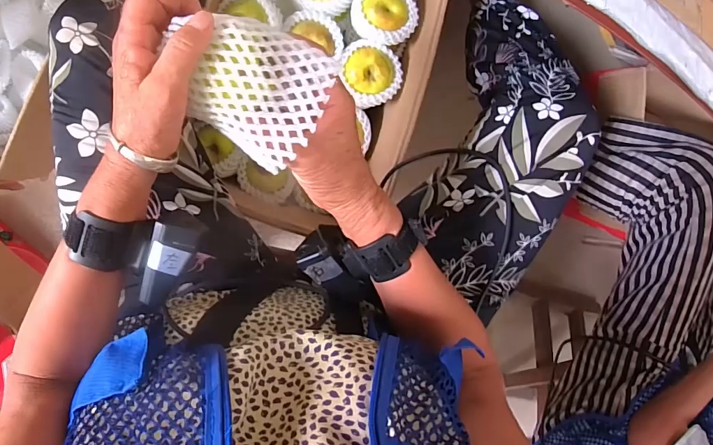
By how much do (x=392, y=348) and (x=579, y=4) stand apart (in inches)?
14.05

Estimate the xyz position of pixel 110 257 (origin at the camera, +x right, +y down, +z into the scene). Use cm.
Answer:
(-15.5, 2.7, 24.3)

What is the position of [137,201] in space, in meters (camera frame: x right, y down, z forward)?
(-0.139, -0.012, 0.250)

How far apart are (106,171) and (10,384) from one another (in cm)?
18.5

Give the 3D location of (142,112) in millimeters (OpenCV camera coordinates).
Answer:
(-119, -61, 213)

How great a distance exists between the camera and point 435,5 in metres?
0.47

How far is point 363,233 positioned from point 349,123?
0.260 ft

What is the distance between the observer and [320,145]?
0.890ft

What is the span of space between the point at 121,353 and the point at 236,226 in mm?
203

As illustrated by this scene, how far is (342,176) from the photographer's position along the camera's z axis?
11.32 inches

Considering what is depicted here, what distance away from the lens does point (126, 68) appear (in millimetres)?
208

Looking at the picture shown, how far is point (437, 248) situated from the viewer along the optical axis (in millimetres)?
420

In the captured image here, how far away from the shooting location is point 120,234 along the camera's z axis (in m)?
0.25

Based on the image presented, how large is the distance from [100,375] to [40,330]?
2.37 inches

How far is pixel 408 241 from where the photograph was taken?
1.050 feet

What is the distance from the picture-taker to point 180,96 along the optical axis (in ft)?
0.72

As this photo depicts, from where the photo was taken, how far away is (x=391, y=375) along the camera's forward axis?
24.8cm
